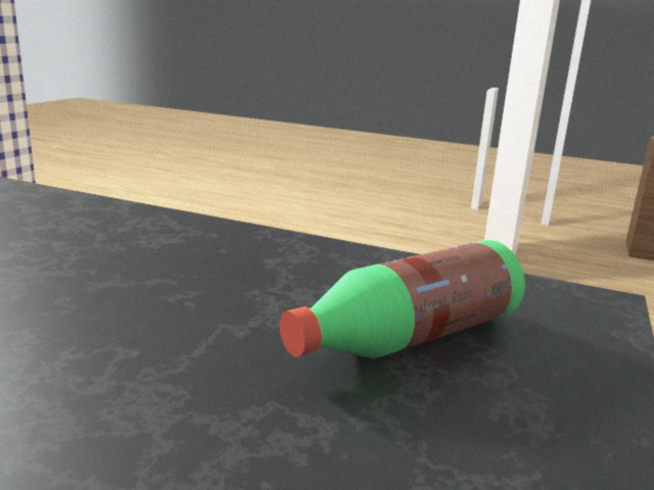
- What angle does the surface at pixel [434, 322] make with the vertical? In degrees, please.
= 4
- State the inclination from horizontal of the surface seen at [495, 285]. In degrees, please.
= 68
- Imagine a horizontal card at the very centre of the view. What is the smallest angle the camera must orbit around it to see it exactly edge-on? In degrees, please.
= 21
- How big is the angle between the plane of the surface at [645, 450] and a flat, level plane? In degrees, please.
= 0
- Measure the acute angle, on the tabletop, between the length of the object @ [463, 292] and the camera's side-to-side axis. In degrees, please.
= 35
